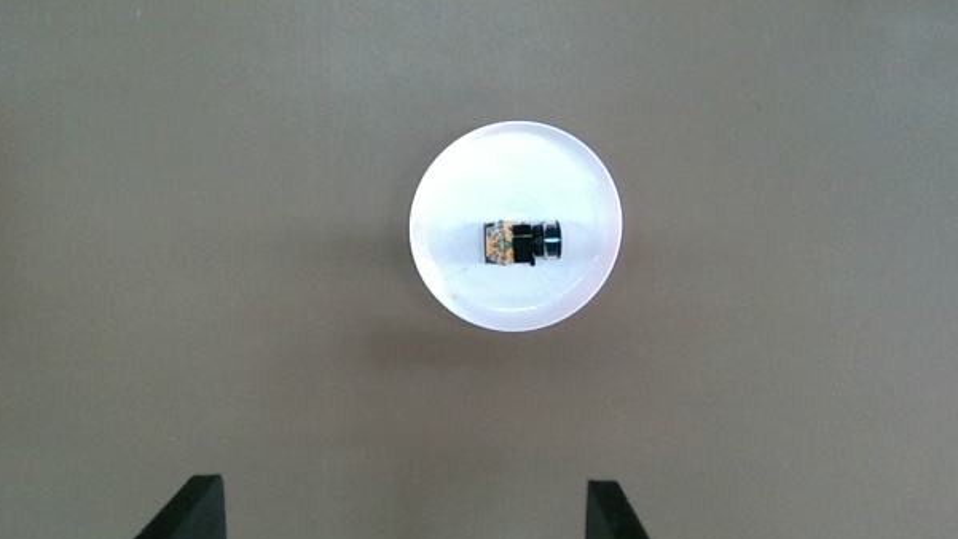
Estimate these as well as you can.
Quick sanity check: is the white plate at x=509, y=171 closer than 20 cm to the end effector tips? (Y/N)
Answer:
N
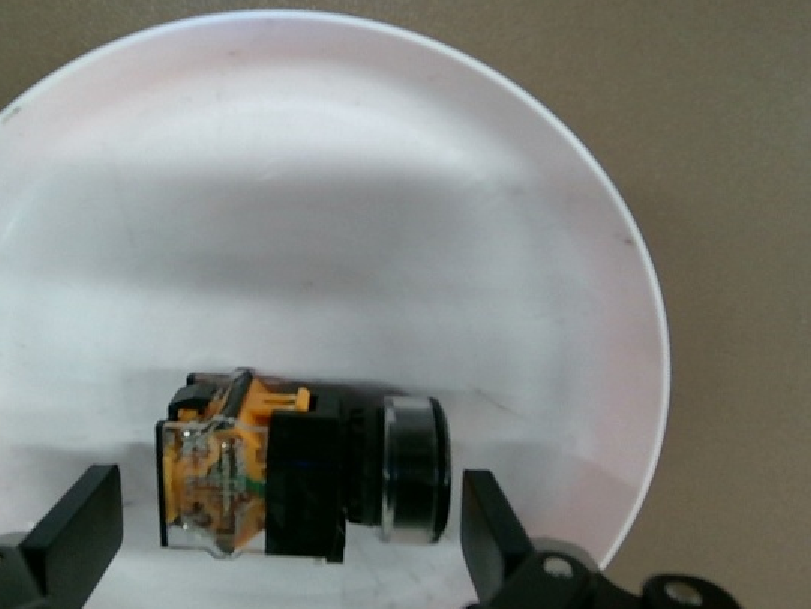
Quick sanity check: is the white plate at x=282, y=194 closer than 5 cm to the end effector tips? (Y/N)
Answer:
N
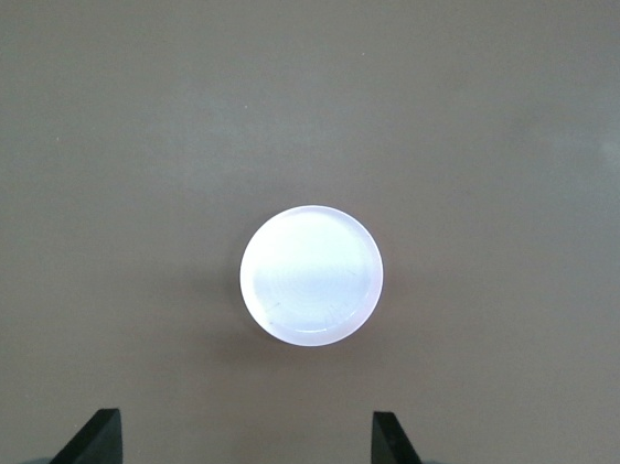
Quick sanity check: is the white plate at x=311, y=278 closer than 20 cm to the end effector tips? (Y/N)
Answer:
N
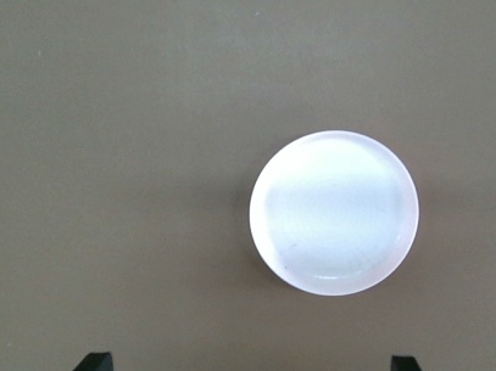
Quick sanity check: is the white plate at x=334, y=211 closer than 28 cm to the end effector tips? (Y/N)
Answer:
N
